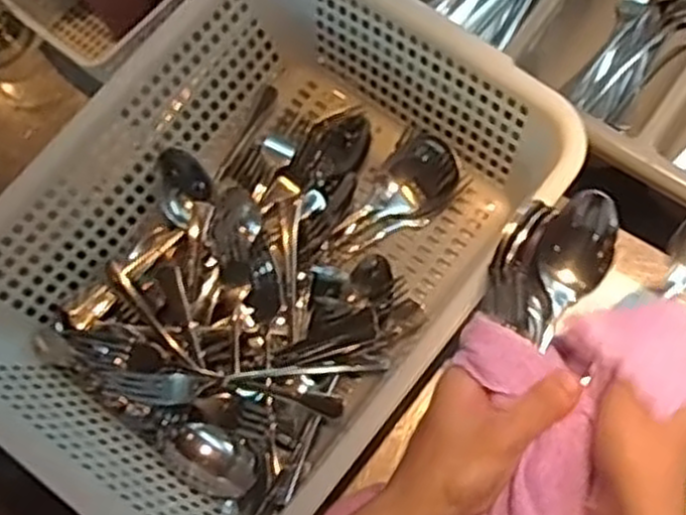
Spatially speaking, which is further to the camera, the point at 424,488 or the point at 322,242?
the point at 322,242

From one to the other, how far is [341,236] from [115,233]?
17.2 centimetres

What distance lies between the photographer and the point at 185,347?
2.030 feet

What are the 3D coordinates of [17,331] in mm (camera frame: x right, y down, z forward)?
(-235, 56, 620)

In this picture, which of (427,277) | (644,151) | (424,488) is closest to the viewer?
(424,488)

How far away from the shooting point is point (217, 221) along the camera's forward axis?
0.650m

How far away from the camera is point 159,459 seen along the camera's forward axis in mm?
583

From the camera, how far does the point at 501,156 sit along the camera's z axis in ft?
2.004

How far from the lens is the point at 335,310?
1.963 feet

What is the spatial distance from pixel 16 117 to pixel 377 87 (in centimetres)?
32.3

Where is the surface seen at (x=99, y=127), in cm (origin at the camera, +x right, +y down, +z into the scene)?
(-16.8, -8.9, 59.6)

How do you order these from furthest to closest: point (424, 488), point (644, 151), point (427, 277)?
point (427, 277) > point (644, 151) > point (424, 488)

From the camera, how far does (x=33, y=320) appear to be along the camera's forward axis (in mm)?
626

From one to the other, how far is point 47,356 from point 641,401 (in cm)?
44.6

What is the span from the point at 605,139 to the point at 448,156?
0.406ft

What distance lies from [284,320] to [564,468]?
10.31 inches

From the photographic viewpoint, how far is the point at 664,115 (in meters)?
0.566

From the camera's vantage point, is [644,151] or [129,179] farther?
[129,179]

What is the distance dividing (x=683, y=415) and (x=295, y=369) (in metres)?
0.287

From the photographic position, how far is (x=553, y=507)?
1.380 feet

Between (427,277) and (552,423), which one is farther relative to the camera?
(427,277)

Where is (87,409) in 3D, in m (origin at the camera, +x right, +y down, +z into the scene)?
(-0.179, 0.109, 0.592)

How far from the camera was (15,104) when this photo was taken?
77.3 centimetres
